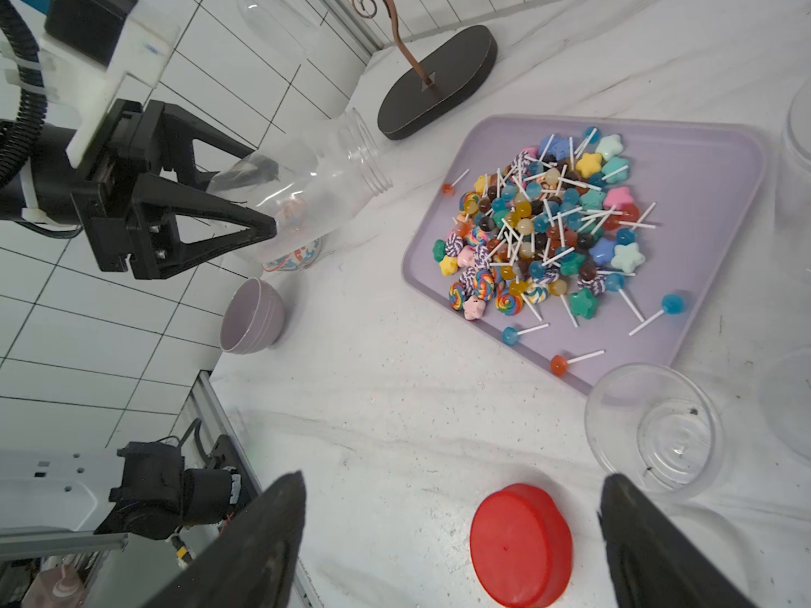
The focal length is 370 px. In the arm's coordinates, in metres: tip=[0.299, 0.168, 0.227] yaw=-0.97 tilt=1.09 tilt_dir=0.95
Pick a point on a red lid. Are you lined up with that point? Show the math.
Red lid: pixel (518, 534)
Going straight down, the gripper lands at: (630, 505)
Offset right in the image: about -0.072 m
Offset up in the image: about -0.016 m
Image right, in the arm's axes = (cos(yaw), sin(yaw)) = (cos(-0.97), sin(-0.97)) = (0.565, -0.825)
Image up, in the arm's axes = (-sin(yaw), cos(yaw)) = (0.825, 0.565)
Move = offset right * image right + offset up * image up = -0.072 * (0.565, -0.825) + (-0.016) * (0.825, 0.565) = (-0.054, 0.050) m
Goal = tip + move = (0.299, 0.168) + (-0.054, 0.050) = (0.245, 0.218) m
Length of the move = sqrt((-0.054)^2 + 0.050^2) = 0.074 m
Lined up (within 0.02 m)? 0.074 >= 0.02, so no
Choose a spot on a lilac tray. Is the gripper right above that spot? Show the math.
Lilac tray: pixel (695, 164)
Going straight down, the gripper lands at: (630, 505)
Offset right in the image: about 0.102 m
Offset up in the image: about 0.225 m
Image right, in the arm's axes = (cos(yaw), sin(yaw)) = (cos(-0.97), sin(-0.97)) = (0.565, -0.825)
Image up, in the arm's axes = (-sin(yaw), cos(yaw)) = (0.825, 0.565)
Move = offset right * image right + offset up * image up = 0.102 * (0.565, -0.825) + 0.225 * (0.825, 0.565) = (0.243, 0.043) m
Goal = tip + move = (0.299, 0.168) + (0.243, 0.043) = (0.542, 0.211) m
Length of the move = sqrt(0.243^2 + 0.043^2) = 0.247 m
Lined up (within 0.02 m)? 0.247 >= 0.02, so no
